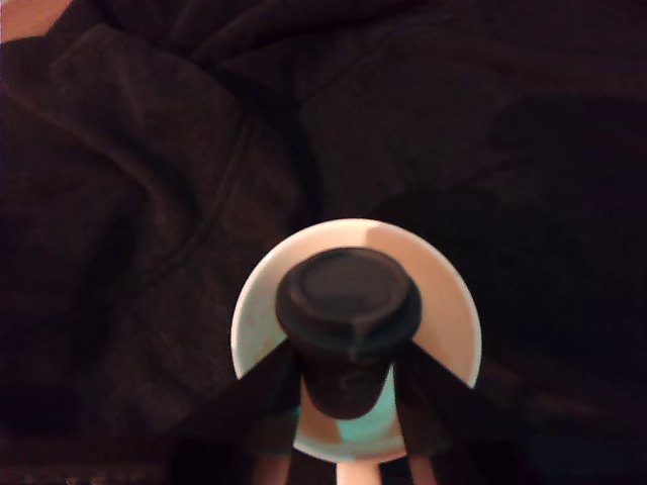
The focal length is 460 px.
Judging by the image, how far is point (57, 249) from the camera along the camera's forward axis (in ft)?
0.753

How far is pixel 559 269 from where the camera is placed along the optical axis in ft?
0.770

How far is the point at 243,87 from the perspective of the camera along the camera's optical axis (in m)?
0.294

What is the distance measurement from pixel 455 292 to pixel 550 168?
0.474ft

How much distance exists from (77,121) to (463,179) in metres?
0.215

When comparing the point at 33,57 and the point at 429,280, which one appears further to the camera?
the point at 33,57

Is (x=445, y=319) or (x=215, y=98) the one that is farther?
(x=215, y=98)

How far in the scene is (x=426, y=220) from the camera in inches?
9.85

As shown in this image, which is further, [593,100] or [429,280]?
[593,100]

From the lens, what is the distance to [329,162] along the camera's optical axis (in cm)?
27.0

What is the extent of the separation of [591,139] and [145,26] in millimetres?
295

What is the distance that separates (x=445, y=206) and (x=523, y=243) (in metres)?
0.044

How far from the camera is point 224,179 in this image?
0.820 ft

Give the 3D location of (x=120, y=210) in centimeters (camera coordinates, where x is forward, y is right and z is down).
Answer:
(24.2, -10.6, -1.7)

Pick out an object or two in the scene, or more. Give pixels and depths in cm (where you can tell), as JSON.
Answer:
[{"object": "coffee capsule", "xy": [349, 329]}, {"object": "coffee cup", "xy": [435, 288], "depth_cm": 16.6}]

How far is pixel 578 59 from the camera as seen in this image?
29.6 cm

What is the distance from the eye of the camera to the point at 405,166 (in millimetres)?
266

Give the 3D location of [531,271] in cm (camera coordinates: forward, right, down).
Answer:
(23.5, 10.6, 1.5)
